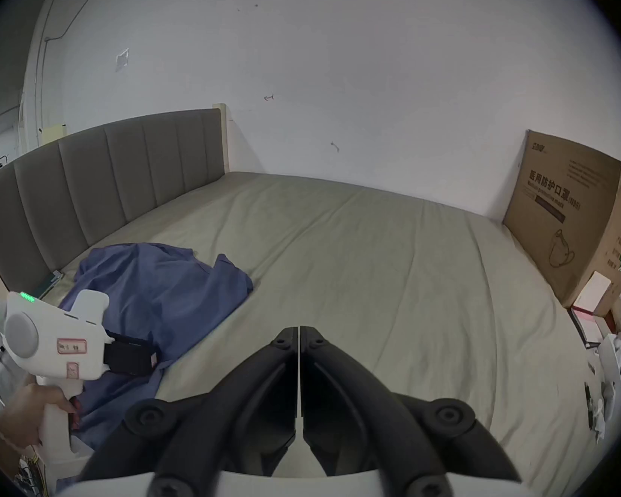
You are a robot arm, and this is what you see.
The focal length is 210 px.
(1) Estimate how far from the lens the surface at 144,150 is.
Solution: Approximately 0.538 m.
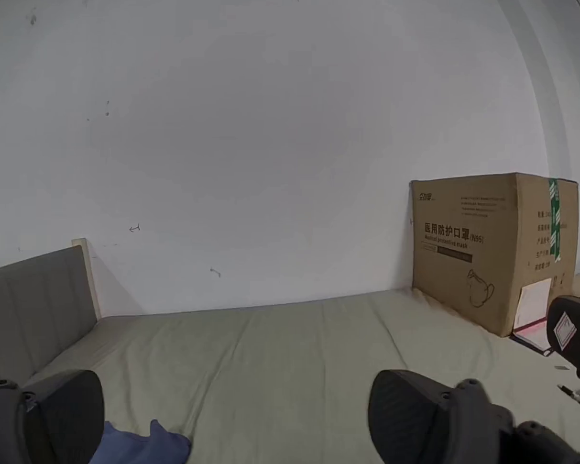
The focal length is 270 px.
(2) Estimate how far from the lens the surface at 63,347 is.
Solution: Approximately 0.667 m.
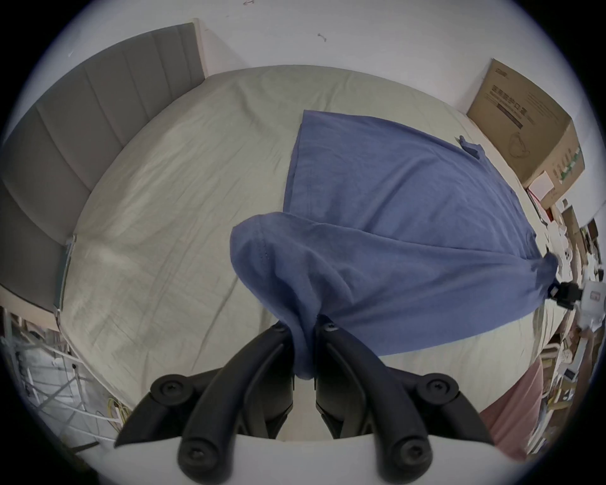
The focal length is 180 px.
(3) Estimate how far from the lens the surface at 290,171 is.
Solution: Approximately 0.219 m.
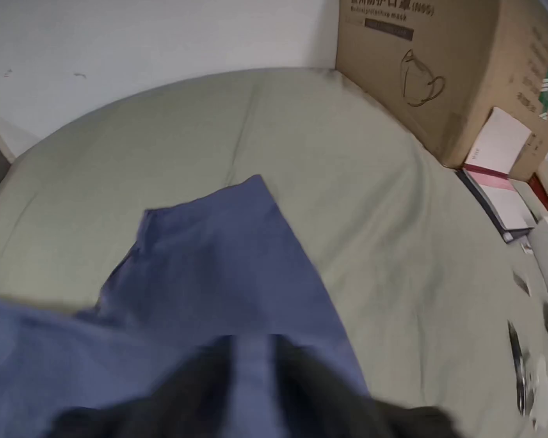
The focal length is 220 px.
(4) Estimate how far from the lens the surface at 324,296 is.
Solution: Approximately 0.187 m.
